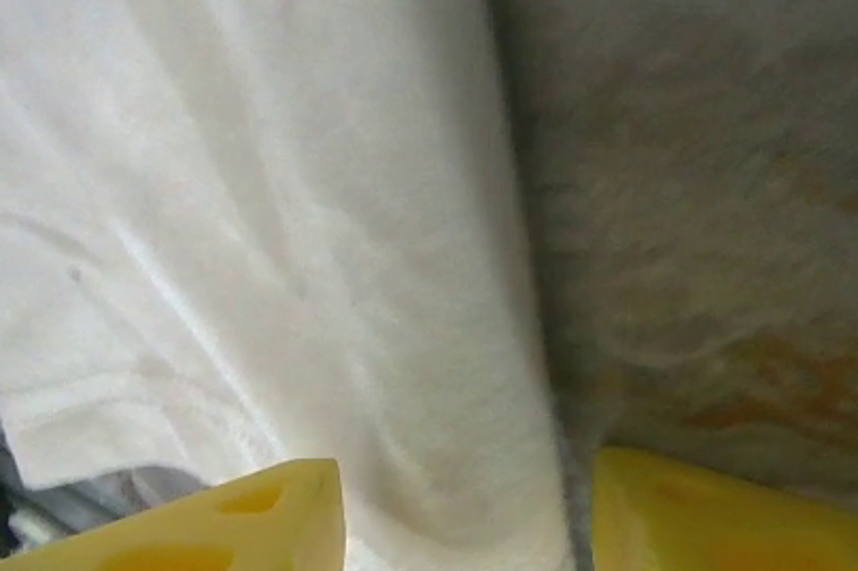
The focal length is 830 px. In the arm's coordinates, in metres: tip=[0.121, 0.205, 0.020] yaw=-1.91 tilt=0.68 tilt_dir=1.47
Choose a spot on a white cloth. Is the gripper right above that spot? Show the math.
White cloth: pixel (139, 73)
Where the gripper would land: (468, 493)
Offset right in the image ~ -0.052 m
Offset up in the image ~ 0.037 m
Image right, in the arm's axes = (cos(yaw), sin(yaw)) = (cos(-1.91), sin(-1.91)) = (-0.333, -0.943)
Image up, in the arm's axes = (-sin(yaw), cos(yaw)) = (0.943, -0.333)
Move = offset right * image right + offset up * image up = -0.052 * (-0.333, -0.943) + 0.037 * (0.943, -0.333) = (0.052, 0.037) m
New position = tip + move = (0.121, 0.205) + (0.052, 0.037) = (0.173, 0.242) m
Length of the move = sqrt(0.052**2 + 0.037**2) = 0.064 m
Lined up (within 0.02 m)? 0.064 >= 0.02, so no
